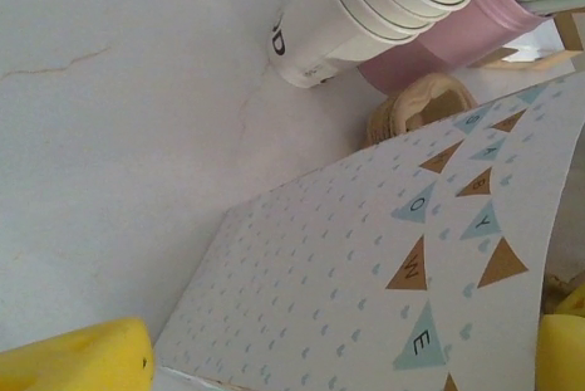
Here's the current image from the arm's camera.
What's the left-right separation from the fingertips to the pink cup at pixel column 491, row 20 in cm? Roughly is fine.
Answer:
Right: 11 centimeters
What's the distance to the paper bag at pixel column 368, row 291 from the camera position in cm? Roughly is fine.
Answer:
Roughly 15 centimeters
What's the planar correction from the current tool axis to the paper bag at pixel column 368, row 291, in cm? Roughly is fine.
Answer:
Right: 1 centimeter / down: 3 centimeters
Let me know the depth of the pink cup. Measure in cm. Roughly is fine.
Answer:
Roughly 37 centimeters
